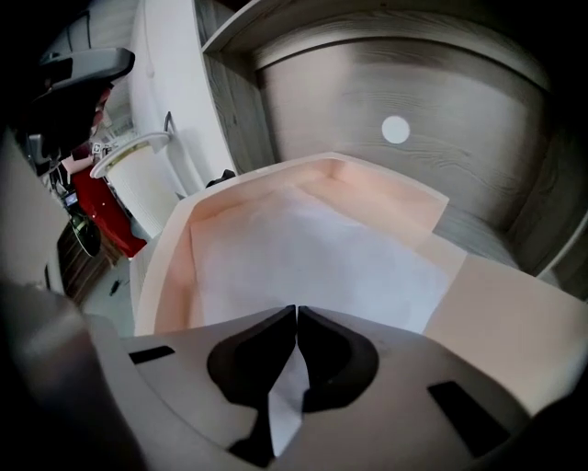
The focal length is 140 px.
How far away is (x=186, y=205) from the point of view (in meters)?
0.174

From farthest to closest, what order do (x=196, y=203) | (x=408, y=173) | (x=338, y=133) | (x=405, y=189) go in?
(x=338, y=133)
(x=408, y=173)
(x=196, y=203)
(x=405, y=189)

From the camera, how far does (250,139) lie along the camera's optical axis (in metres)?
0.296

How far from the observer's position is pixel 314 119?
0.243 m

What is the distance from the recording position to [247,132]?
0.282 meters

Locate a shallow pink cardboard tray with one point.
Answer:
(170,267)

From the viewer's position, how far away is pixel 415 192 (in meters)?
0.133

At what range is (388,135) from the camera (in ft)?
0.621

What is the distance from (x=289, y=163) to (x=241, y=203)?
10.9 centimetres

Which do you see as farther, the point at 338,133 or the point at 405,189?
the point at 338,133

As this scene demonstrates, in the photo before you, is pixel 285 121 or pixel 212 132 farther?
pixel 212 132

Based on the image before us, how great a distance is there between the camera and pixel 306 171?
23.1 cm

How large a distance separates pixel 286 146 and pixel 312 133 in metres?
0.088

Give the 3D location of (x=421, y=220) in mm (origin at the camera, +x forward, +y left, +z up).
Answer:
(145, -163, 23)

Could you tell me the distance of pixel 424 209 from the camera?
13.3cm

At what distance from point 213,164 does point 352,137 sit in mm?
689

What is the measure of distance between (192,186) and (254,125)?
46.73 inches

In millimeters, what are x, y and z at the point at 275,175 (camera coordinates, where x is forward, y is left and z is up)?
(208, 33, 99)
